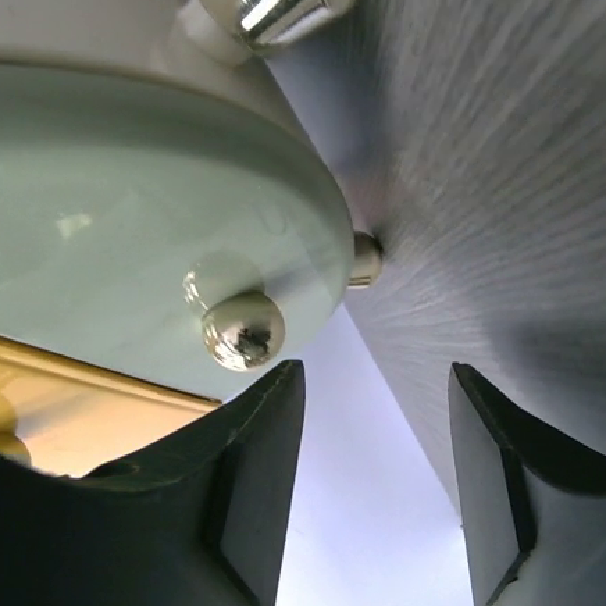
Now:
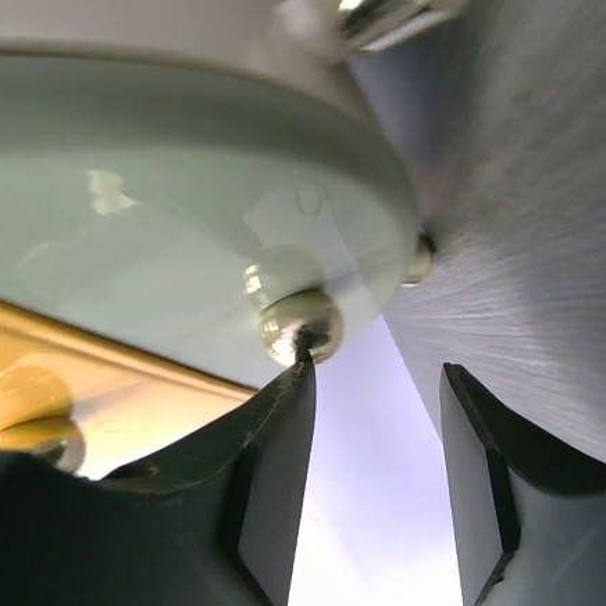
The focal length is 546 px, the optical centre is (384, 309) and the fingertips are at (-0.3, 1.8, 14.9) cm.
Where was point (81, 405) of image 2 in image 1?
[24, 419]
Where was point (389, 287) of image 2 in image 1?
[332, 288]
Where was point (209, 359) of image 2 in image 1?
[151, 367]
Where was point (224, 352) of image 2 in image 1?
[166, 359]
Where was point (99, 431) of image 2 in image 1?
[47, 447]
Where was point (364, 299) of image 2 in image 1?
[307, 301]
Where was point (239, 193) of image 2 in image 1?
[170, 196]
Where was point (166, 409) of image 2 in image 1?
[113, 421]
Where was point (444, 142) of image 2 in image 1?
[369, 138]
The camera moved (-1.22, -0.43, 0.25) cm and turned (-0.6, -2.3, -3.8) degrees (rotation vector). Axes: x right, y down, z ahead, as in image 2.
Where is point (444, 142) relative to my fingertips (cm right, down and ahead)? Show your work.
Match in image 1: (369, 138)
Lens distortion: small
Without the rotation = (369, 138) rotated by (0.6, 2.3, 3.8) degrees = (402, 132)
Shift in x = 402 - 444 = -42 px
Pixels from centre = 402 - 384 = 18 px
Depth = (focal length × move right - pixels from centre × move ahead) / shift = (546 × (-1.22) - 18 × 0.25) / (-42) = (-666.12 - 4.5) / (-42) = -670.62 / (-42) = 16.0 cm
Right of the camera = (x - centre x) × depth / focal length = (444 - 384) × 16.0 / 546 = 1.8 cm
Down from the camera = (y - centre y) × depth / focal length = (142 - 309) × 16.0 / 546 = -4.9 cm
Offset = (right, down, depth) - fingertips = (1.8, -4.9, 16.0) - (-0.3, 1.8, 14.9) = (2.1, -6.7, 1.1) cm
Between the fingers? no
